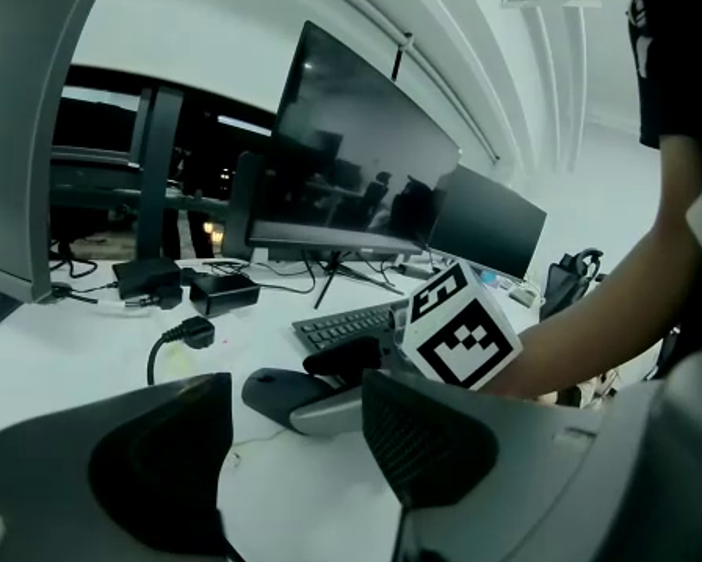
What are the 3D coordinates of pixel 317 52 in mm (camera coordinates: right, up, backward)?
(-33, 337, -257)

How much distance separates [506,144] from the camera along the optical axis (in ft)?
5.528

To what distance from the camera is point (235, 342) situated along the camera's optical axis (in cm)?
26.1

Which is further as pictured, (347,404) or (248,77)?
(248,77)

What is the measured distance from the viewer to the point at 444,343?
0.517ft

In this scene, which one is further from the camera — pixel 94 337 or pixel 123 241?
pixel 123 241

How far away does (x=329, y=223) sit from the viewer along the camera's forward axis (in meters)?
0.453

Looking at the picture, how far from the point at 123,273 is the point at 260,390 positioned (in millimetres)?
230

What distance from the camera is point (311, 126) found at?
31.9 cm

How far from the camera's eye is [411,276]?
35.85 inches

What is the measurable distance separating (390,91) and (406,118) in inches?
3.05

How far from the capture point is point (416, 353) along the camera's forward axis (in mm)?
160

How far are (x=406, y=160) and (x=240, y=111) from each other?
0.541m

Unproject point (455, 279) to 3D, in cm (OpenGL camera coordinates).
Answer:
(8.1, 0.0, -18.2)

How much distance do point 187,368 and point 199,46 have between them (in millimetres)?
793

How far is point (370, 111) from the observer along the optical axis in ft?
1.245

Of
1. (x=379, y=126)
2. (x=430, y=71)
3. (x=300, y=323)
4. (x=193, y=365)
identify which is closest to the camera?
(x=193, y=365)

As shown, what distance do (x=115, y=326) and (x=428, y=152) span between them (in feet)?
2.400

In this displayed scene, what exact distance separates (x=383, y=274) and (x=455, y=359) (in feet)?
2.173

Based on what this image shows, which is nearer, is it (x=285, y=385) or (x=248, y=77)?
(x=285, y=385)

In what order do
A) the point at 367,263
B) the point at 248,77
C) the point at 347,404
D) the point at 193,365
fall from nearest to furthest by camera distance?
the point at 347,404 < the point at 193,365 < the point at 248,77 < the point at 367,263

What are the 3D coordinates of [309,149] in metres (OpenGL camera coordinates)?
(-0.060, 0.211, -0.339)

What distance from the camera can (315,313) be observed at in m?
0.440
